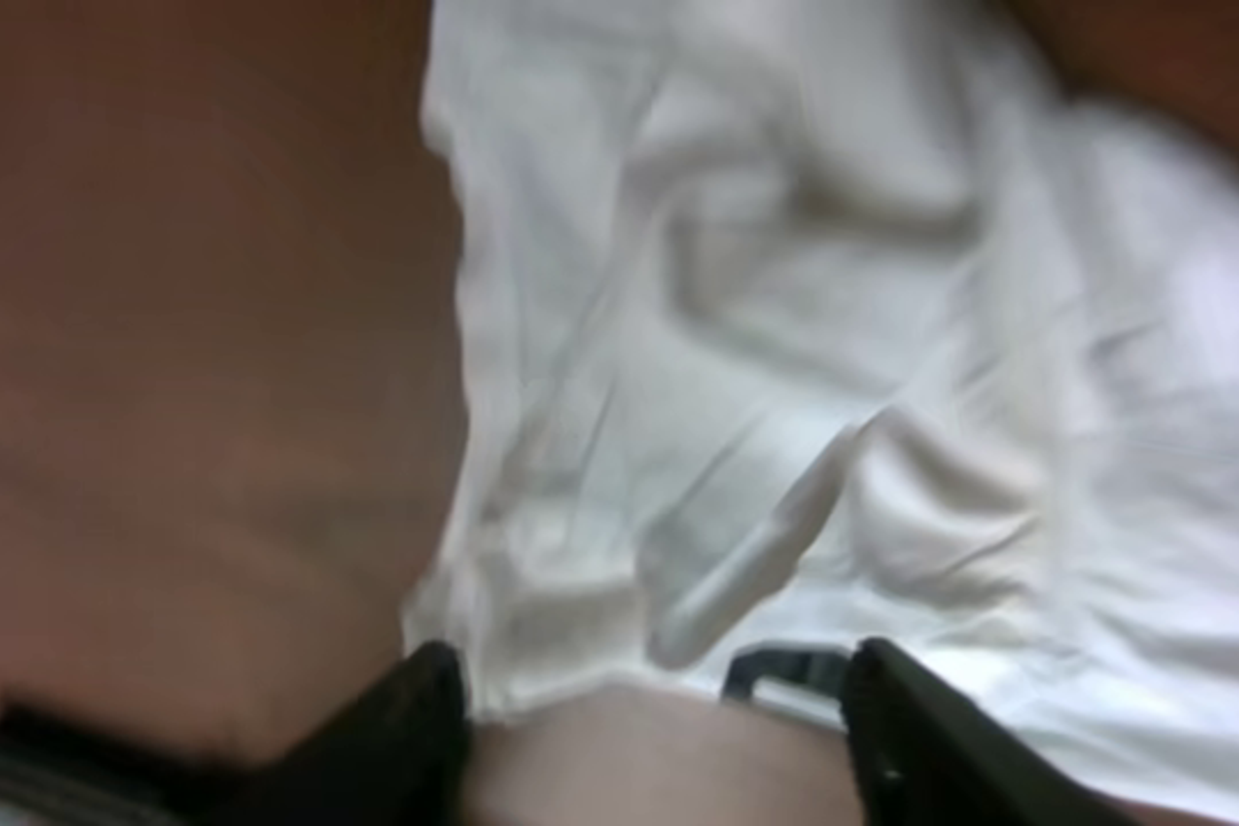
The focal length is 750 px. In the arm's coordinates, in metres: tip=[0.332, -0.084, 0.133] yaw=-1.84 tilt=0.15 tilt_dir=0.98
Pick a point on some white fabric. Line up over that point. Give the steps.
White fabric: at (923, 356)
Where the gripper would land: (723, 345)
Error right in the picture ≈ 0.055 m
Error up in the picture ≈ 0.005 m
Picture right, in the arm's axes = (cos(yaw), sin(yaw)) = (cos(-1.84), sin(-1.84)) = (-0.266, -0.964)
Picture up, in the arm's axes = (-sin(yaw), cos(yaw)) = (0.964, -0.266)
Move = error right · picture right + error up · picture up = 0.055 · (-0.266, -0.964) + 0.005 · (0.964, -0.266) = (-0.010, -0.054) m
Target = tip + move = (0.332, -0.084) + (-0.010, -0.054) = (0.322, -0.138) m
Length of the move = √((-0.010)² + (-0.054)²) = 0.055 m
Lined up before the move (within 0.02 m)? 0.055 ≥ 0.02, so no
